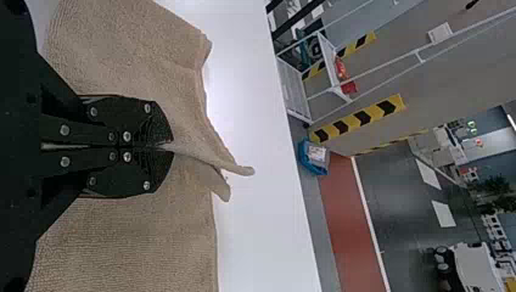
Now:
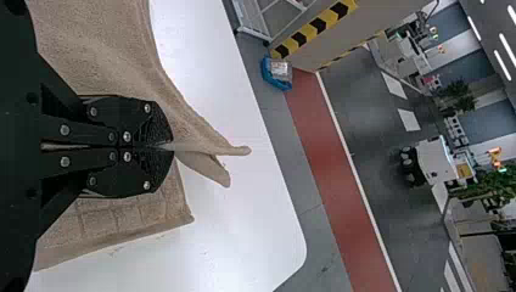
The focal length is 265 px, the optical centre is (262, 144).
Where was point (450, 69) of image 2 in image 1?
[489, 164]
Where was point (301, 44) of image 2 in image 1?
[342, 132]
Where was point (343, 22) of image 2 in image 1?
[388, 119]
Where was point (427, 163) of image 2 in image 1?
[468, 274]
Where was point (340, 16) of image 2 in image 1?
[385, 113]
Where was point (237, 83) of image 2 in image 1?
[301, 246]
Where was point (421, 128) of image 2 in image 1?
[456, 224]
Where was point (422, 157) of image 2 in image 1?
[462, 265]
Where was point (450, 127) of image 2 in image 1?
[489, 226]
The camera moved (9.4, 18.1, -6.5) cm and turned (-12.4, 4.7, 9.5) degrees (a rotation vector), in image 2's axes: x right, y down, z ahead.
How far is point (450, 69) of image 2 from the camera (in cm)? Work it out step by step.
In image 1: (489, 164)
Lens distortion: small
Without the rotation = (489, 164) rotated by (12.4, -4.7, -9.5) degrees = (454, 72)
Disparity in x = 454 - 450 = 4 px, too small to triangulate
Depth: about 1114.6 cm
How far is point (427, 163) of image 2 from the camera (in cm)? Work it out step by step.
In image 1: (468, 274)
Lens distortion: small
Without the rotation = (468, 274) rotated by (12.4, -4.7, -9.5) degrees = (436, 175)
Disparity in y = 175 - 163 = 12 px
Pixels from centre = 175 - 144 = 31 px
Depth = (focal length * move down - pixels from centre * move ahead) / disparity = (265 * 18.1 - 31 * (-6.5)) / 12 = (4796.5 - (-201.5)) / 12 = 4998 / 12 = 416.5 cm
